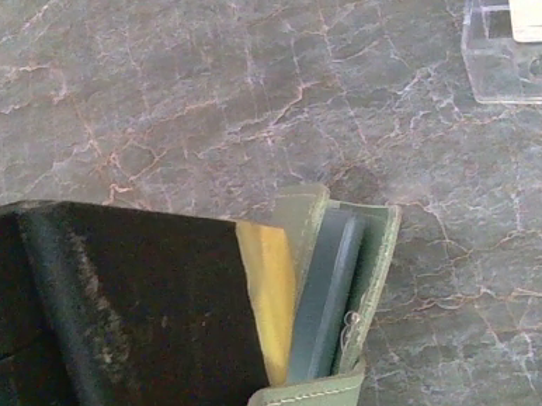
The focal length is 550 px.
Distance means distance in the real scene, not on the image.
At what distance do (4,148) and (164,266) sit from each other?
26.1 cm

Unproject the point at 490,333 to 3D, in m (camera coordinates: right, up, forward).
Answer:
(0.072, -0.043, 0.178)

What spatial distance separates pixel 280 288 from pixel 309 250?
31mm

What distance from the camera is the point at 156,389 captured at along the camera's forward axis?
88 millimetres

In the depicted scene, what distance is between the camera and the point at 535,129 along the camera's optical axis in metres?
0.18

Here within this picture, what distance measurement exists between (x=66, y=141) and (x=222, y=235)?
0.703 ft

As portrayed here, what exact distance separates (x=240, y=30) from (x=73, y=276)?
0.18 metres

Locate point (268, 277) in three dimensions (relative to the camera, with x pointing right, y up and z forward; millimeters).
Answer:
(0, -15, 109)

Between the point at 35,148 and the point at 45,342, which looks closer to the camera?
the point at 45,342

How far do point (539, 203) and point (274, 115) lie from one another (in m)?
0.10

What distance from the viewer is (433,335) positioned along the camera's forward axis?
0.19 m

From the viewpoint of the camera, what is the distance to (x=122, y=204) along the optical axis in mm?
262

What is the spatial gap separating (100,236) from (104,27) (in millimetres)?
227

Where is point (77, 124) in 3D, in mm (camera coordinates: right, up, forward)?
(-100, 40, 284)

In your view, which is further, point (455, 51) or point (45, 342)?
point (455, 51)

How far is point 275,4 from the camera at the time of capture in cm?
23.3

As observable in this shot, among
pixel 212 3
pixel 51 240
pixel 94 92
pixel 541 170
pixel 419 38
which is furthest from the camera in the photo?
pixel 94 92

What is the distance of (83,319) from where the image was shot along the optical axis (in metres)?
0.08

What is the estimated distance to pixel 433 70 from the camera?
0.652ft

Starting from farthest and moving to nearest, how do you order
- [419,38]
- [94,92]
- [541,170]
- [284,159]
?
[94,92] → [284,159] → [419,38] → [541,170]

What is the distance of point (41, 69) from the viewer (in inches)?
11.91

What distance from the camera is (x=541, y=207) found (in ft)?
0.58

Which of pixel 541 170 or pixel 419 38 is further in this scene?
pixel 419 38
